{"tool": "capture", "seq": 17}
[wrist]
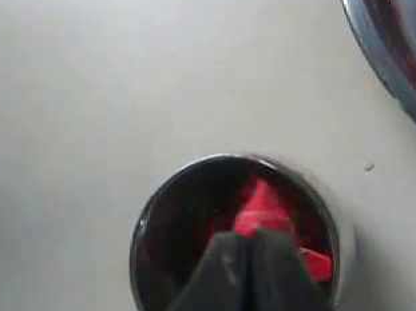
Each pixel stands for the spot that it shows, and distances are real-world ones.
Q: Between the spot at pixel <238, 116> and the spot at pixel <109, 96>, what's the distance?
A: 6.4 cm
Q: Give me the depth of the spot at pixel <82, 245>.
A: 31.3 cm
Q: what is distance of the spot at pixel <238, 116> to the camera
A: 30.0 cm
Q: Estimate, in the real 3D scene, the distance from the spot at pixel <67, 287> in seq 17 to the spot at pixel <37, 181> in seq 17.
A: 5.1 cm
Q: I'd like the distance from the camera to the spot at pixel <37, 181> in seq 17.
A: 32.2 cm
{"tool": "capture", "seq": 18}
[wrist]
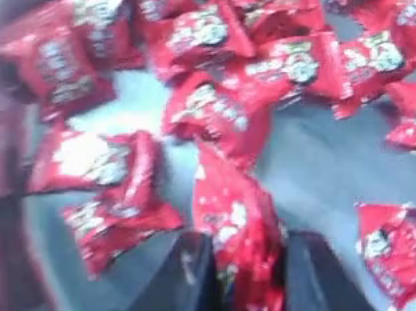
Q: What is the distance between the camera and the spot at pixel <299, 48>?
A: 22.7 cm
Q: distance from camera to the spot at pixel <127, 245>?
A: 23.7 cm
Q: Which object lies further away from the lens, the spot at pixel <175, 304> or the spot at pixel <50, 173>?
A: The spot at pixel <50, 173>
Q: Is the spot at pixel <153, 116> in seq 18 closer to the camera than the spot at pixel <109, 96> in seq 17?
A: Yep
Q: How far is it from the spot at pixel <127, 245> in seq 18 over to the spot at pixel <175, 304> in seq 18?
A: 14.8 cm
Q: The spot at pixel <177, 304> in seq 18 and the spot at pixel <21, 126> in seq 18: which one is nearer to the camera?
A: The spot at pixel <177, 304> in seq 18
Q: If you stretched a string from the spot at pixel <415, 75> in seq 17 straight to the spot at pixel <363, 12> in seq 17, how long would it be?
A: 3.2 cm
